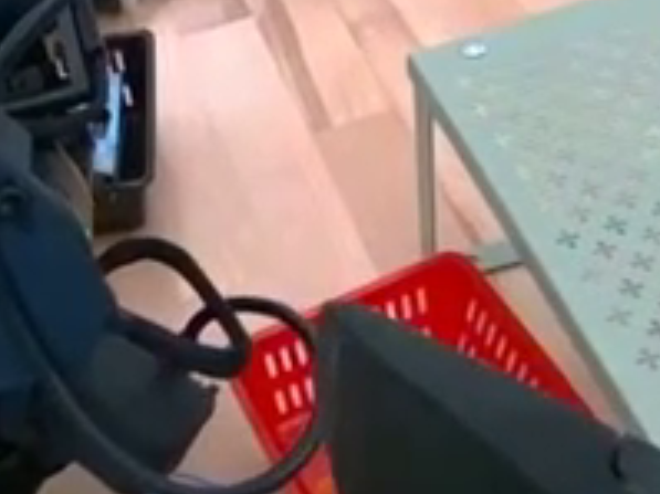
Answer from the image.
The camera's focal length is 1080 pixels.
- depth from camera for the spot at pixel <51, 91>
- 34.4 centimetres
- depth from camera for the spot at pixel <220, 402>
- 50.4 centimetres
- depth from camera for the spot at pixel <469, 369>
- 9.5 centimetres
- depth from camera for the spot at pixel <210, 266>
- 54.9 centimetres
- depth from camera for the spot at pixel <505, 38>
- 43.8 centimetres
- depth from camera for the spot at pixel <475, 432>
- 8.3 centimetres
